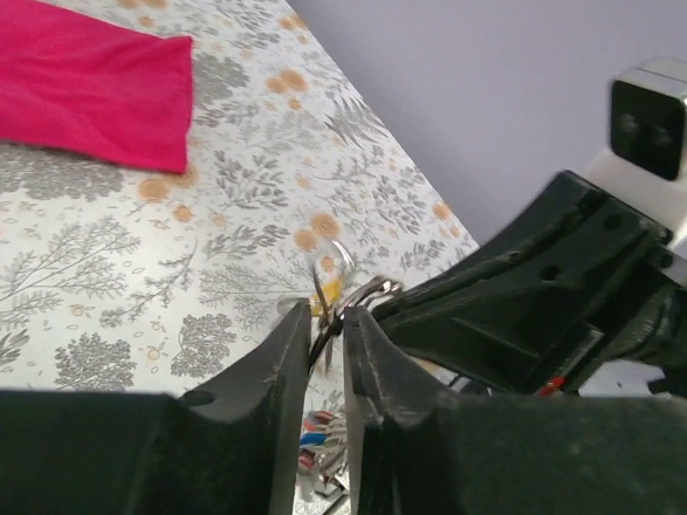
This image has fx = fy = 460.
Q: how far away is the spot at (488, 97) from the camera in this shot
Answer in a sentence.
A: The depth of the spot at (488, 97) is 27 in.
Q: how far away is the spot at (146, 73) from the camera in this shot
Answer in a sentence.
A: The depth of the spot at (146, 73) is 21 in.
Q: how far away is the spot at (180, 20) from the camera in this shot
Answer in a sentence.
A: The depth of the spot at (180, 20) is 25 in.
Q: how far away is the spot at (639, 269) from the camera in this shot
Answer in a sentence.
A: The depth of the spot at (639, 269) is 8 in.
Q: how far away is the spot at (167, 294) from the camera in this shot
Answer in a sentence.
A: The depth of the spot at (167, 294) is 17 in.
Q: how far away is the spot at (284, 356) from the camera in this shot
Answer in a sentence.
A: The depth of the spot at (284, 356) is 4 in.
